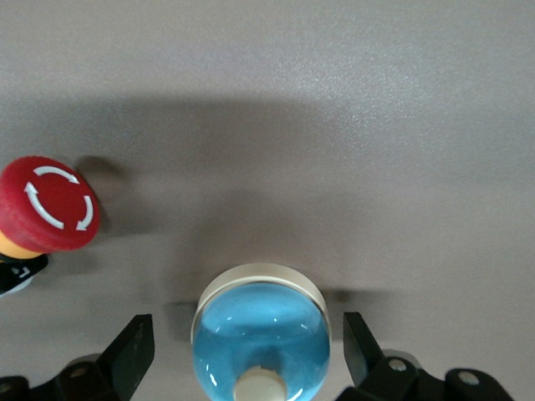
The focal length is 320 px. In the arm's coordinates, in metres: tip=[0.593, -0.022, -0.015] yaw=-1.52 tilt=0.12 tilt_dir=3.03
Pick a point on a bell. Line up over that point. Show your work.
Bell: pixel (262, 339)
Spot straight below the gripper: (248, 319)
Offset right in the picture ≈ 0.009 m
Offset up in the picture ≈ 0.018 m (measured parallel to the ground, though from here the point appears below the landing spot)
Picture right, in the arm's axes = (cos(yaw), sin(yaw)) = (cos(-1.52), sin(-1.52)) = (0.051, -0.999)
Picture up, in the arm's axes = (-sin(yaw), cos(yaw)) = (0.999, 0.051)
Move = offset right * picture right + offset up * picture up = 0.009 * (0.051, -0.999) + 0.018 * (0.999, 0.051) = (0.018, -0.008) m
New position = tip + move = (0.593, -0.022) + (0.018, -0.008) = (0.611, -0.030) m
Length of the move = sqrt(0.018^2 + (-0.008)^2) = 0.01970 m
Already lined up (within 0.02 m)? 0.01970 < 0.02, so yes
